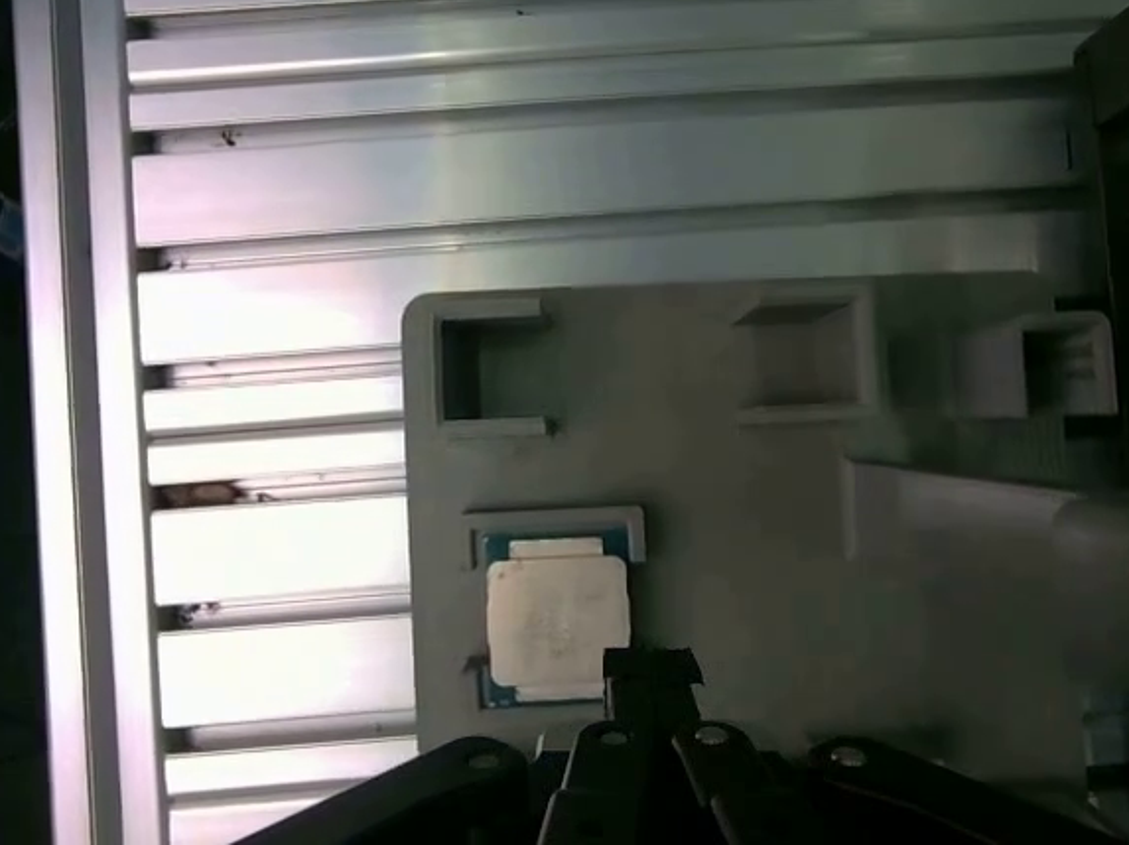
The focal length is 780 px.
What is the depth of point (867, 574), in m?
0.254
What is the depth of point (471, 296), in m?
0.253
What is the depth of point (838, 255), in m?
0.264
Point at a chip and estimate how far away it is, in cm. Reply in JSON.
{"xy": [556, 627], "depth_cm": 23.6}
